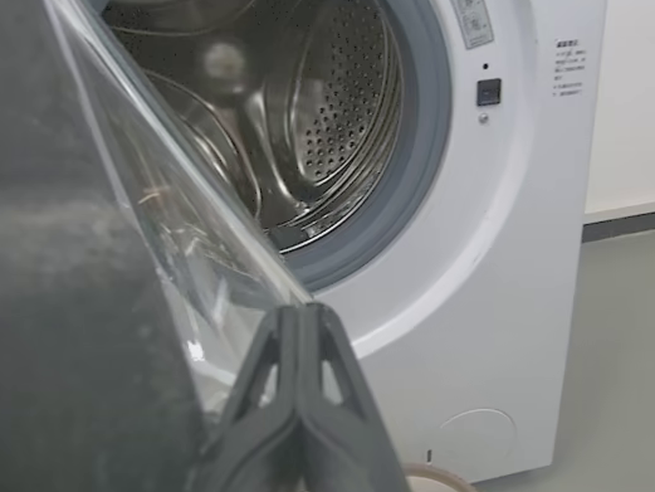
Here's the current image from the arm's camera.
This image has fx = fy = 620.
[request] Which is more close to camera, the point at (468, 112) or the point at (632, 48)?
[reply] The point at (468, 112)
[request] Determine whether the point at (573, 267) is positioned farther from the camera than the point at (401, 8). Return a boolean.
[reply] True
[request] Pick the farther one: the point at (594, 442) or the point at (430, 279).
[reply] The point at (594, 442)
